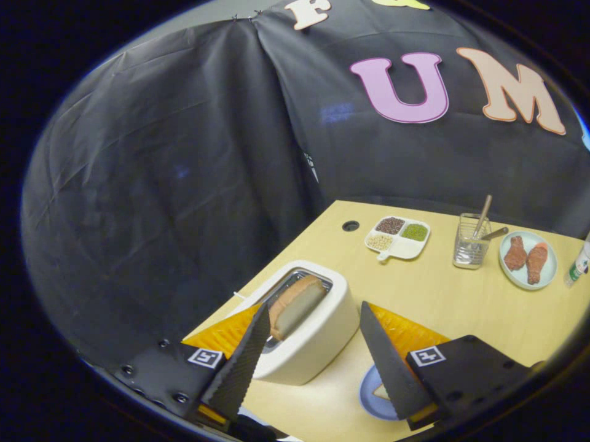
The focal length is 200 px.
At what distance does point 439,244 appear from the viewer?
41.2 centimetres

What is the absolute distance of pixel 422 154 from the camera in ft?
1.696

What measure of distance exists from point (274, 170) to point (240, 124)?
0.255 metres

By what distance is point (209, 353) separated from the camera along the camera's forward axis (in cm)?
6.6

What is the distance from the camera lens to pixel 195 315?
0.682 m

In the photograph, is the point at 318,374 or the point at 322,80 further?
the point at 322,80

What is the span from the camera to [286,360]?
0.557 feet

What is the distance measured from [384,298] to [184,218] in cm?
65.2

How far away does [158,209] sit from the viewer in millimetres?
560

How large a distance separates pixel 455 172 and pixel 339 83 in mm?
516

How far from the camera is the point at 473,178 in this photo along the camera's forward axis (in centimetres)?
43.2

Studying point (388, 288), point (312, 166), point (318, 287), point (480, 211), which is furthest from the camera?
point (312, 166)

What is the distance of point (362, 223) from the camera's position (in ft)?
1.984

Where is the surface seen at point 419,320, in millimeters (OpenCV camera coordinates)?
(228, 216, 282)

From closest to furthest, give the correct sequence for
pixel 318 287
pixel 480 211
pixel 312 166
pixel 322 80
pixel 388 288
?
pixel 318 287 → pixel 388 288 → pixel 480 211 → pixel 322 80 → pixel 312 166

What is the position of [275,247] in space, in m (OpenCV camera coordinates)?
(-0.086, 0.129, 0.846)

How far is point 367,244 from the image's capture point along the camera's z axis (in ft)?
1.674

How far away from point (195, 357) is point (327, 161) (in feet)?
2.622

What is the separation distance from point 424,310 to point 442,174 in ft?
1.611

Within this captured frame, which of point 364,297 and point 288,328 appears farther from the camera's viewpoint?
point 364,297

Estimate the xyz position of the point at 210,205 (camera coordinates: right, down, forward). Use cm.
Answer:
(-29.8, -6.4, 66.3)

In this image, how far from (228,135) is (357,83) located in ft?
1.589

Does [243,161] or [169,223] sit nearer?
[169,223]
